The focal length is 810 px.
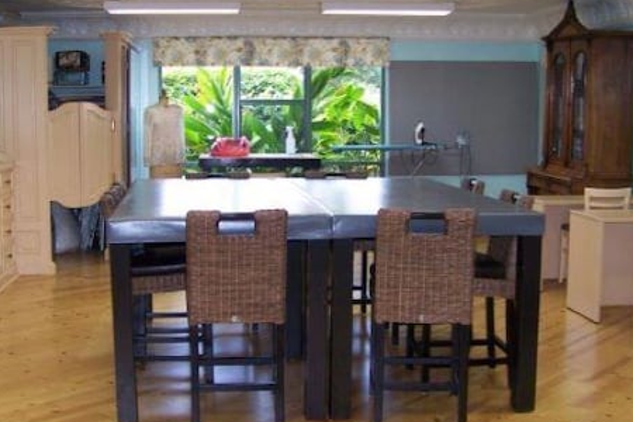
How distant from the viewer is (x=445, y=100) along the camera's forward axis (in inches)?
377

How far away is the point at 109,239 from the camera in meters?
3.72

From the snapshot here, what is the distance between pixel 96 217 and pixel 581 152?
16.0ft

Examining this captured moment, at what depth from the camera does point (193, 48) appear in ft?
30.0

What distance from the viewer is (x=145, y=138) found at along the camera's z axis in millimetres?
8537

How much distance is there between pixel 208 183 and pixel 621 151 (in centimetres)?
397

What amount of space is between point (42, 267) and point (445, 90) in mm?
5002

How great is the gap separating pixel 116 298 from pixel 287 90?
611 cm

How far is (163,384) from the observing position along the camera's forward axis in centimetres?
449

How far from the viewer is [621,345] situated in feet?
17.5

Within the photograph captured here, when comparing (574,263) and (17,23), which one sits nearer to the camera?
(574,263)

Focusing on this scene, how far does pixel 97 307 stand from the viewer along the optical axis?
6.12m

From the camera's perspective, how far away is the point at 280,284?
12.4ft

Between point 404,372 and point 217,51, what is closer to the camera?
point 404,372

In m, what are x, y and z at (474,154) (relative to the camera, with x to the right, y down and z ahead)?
(1.88, -0.68, 9.72)

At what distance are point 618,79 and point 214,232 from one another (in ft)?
16.6

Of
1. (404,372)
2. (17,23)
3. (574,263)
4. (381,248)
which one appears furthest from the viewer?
(17,23)

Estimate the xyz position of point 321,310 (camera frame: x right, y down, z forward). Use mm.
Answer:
(22, 481, 3960)

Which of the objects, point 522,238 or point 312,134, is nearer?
point 522,238

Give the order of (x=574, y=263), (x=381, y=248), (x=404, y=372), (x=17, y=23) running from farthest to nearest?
(x=17, y=23)
(x=574, y=263)
(x=404, y=372)
(x=381, y=248)

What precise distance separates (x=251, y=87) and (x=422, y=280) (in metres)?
6.11

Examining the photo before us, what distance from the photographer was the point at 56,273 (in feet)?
24.2

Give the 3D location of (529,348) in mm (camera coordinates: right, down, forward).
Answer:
(1052, 677, 4106)
